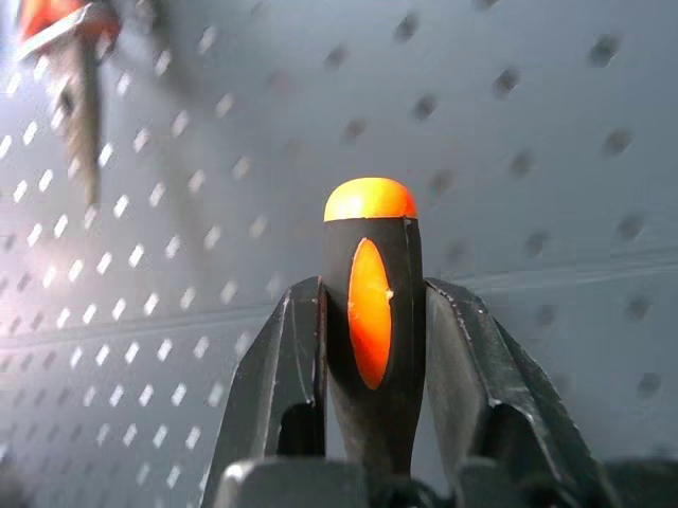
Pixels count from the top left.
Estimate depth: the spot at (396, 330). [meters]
Looks like 0.090 m.
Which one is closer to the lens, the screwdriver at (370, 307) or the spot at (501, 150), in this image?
Should be the screwdriver at (370, 307).
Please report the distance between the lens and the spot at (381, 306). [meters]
Depth: 0.090 m.
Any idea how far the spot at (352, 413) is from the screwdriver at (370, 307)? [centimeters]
Close to 2.5 cm.
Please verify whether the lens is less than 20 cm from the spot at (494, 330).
yes
